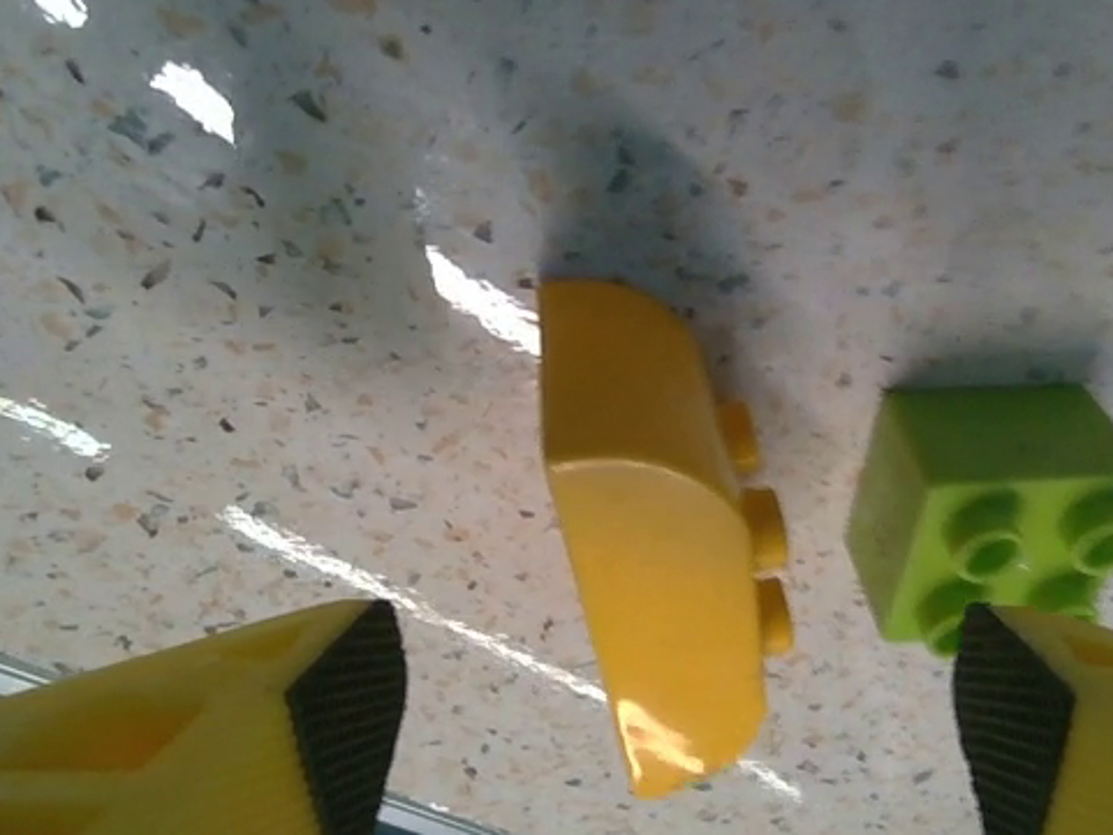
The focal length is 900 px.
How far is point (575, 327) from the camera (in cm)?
10.1
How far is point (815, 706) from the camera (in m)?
0.168
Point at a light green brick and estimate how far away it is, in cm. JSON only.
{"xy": [996, 510], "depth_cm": 11.3}
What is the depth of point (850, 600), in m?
0.151
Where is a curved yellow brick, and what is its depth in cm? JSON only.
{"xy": [649, 530], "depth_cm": 9.0}
